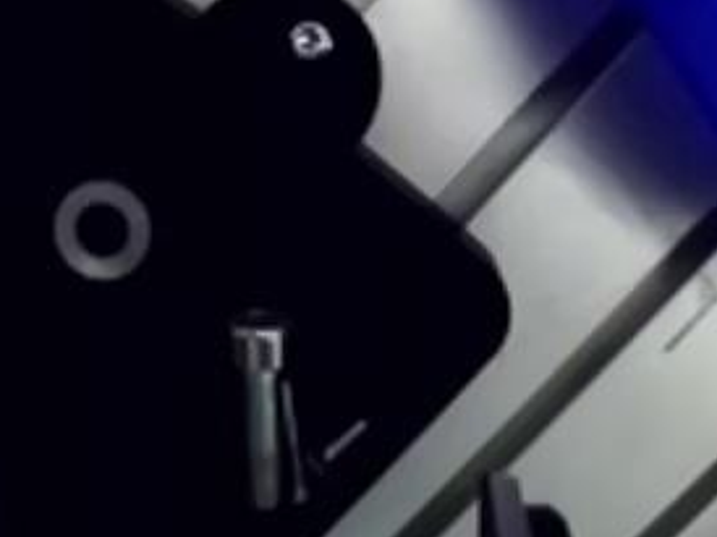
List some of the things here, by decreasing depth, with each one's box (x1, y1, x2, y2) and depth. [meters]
- silver bolt: [230, 312, 288, 511]; 0.224 m
- metal washer: [52, 181, 152, 283]; 0.219 m
- silver bolt: [290, 21, 335, 60]; 0.203 m

